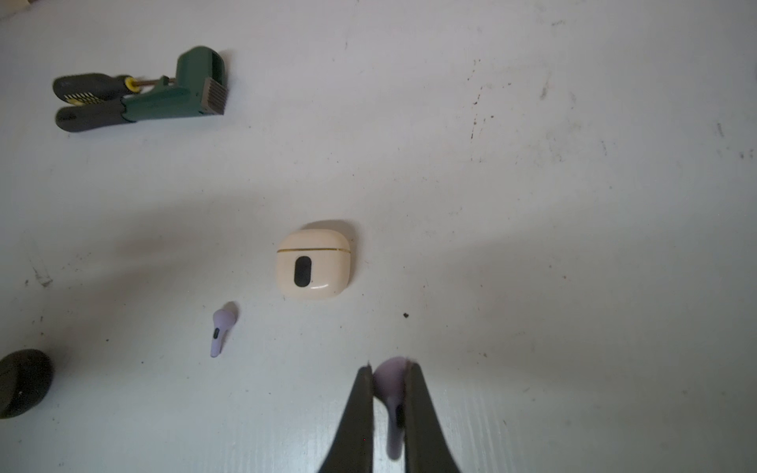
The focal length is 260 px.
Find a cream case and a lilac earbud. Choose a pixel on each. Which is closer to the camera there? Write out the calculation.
Cream case: pixel (314, 255), depth ≈ 17.7 cm
Lilac earbud: pixel (224, 319), depth ≈ 19.7 cm
Depths: 17.7 < 19.7
Answer: cream case
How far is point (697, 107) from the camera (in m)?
0.166
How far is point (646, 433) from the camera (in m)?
0.134
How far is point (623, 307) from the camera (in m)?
0.149
